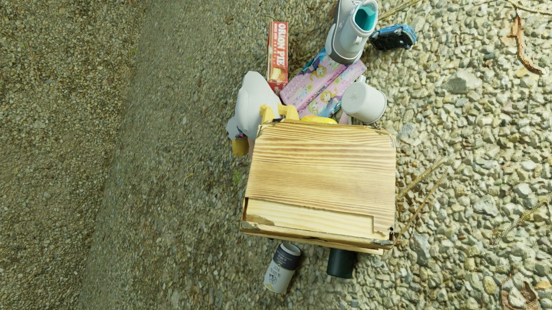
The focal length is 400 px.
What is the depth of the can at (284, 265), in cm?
100.2
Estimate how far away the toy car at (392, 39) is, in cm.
90.2
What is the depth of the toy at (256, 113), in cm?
110.9
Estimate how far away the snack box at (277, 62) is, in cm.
119.9
